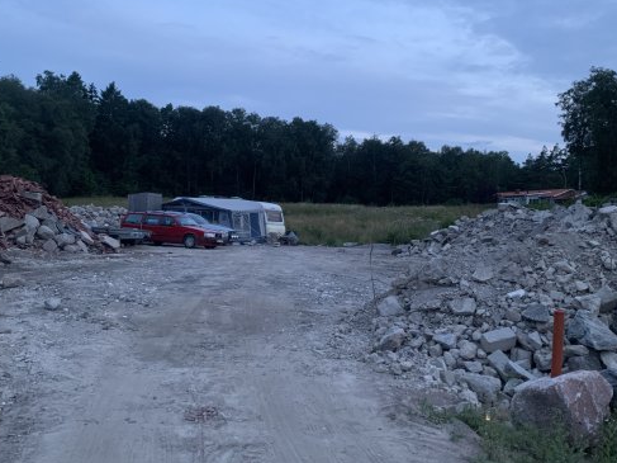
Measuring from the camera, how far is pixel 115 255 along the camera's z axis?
26.4 metres

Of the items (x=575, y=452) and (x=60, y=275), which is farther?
(x=60, y=275)

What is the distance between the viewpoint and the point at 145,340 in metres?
11.3

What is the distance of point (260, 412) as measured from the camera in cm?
782

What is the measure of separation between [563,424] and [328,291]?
10.3 metres

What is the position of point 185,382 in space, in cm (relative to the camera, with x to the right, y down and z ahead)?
(-151, 185, 891)

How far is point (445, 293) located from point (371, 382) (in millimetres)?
3742

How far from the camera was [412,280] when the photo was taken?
1387 cm

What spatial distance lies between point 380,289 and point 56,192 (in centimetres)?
6849

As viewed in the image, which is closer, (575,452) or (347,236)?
(575,452)

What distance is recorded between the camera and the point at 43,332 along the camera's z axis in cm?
1134

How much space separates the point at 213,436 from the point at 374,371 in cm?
338

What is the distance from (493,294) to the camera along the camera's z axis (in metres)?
12.3

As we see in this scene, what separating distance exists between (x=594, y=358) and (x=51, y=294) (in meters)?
10.3

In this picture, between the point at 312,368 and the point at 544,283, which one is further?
the point at 544,283

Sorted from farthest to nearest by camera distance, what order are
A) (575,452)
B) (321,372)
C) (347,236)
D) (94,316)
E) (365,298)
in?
1. (347,236)
2. (365,298)
3. (94,316)
4. (321,372)
5. (575,452)

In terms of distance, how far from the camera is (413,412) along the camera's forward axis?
8.04 meters

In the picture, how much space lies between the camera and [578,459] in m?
6.82

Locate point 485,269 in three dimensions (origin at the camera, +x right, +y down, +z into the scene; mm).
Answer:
(3236, 693, 13288)

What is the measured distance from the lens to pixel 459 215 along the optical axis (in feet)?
156

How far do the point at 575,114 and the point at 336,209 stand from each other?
2090cm

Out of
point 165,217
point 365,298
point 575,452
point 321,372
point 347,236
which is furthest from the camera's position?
point 347,236

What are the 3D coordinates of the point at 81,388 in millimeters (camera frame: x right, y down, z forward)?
(-2670, 1849, 8556)
